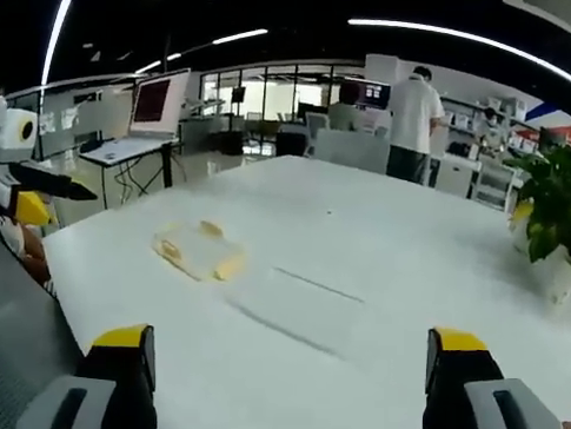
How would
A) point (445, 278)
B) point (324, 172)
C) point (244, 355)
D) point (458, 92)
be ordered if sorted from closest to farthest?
point (244, 355) < point (445, 278) < point (324, 172) < point (458, 92)

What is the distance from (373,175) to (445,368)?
1.108 metres

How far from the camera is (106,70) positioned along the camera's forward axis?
414.7cm

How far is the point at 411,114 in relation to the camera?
2.132 meters

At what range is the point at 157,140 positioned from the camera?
73.0cm

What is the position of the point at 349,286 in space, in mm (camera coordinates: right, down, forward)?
(101, 114, 373)

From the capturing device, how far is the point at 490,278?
384 millimetres

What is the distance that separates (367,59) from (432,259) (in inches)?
251.88

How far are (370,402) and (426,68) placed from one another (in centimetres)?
302.5

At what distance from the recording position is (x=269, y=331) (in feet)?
0.935

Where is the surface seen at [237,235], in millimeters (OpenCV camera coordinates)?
(-99, 42, 505)

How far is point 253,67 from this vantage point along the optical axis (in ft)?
18.601

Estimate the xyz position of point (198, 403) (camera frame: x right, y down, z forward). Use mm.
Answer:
(-87, 187, 183)

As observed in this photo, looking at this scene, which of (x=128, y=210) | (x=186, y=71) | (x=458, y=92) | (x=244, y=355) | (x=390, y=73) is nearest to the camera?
(x=244, y=355)

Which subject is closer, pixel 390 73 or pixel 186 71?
pixel 186 71

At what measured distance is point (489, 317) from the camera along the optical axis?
0.288 meters

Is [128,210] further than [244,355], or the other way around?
[128,210]

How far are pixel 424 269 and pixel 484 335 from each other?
18.5 cm

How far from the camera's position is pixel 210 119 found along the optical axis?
5016 mm

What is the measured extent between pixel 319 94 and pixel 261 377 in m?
6.333

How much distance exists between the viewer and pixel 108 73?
4286 mm

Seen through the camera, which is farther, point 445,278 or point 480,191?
point 480,191

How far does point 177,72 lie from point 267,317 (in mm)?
822
